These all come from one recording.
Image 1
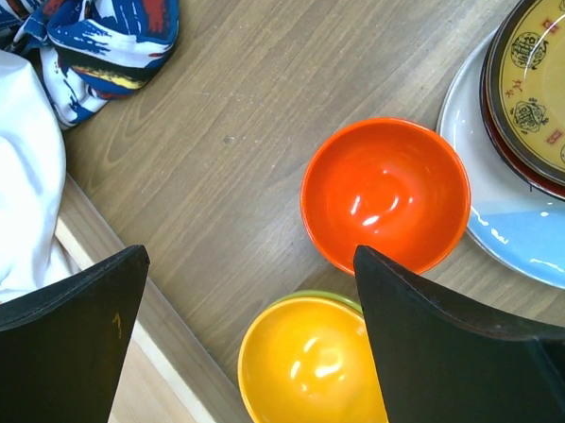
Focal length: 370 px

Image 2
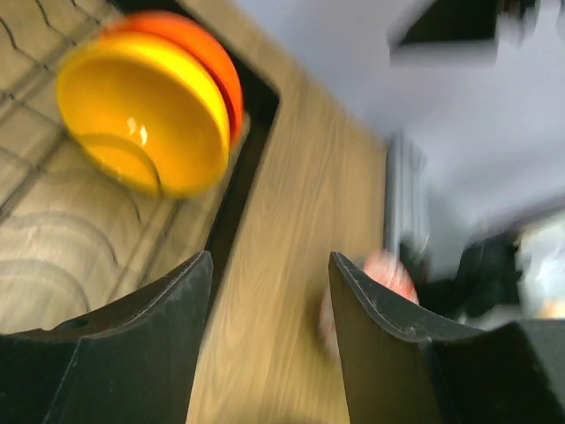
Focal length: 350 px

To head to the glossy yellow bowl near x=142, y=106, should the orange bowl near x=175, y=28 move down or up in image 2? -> down
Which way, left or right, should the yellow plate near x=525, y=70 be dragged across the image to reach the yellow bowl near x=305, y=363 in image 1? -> left
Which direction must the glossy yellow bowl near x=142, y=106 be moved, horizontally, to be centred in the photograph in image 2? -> right
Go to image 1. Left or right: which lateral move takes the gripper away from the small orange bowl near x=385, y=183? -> left
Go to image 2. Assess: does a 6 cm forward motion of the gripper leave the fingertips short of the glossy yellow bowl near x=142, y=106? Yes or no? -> yes
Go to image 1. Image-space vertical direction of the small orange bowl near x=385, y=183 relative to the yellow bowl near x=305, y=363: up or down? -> up
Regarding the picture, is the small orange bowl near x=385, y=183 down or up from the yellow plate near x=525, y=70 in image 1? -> down
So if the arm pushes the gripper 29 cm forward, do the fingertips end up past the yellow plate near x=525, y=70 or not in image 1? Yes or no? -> yes
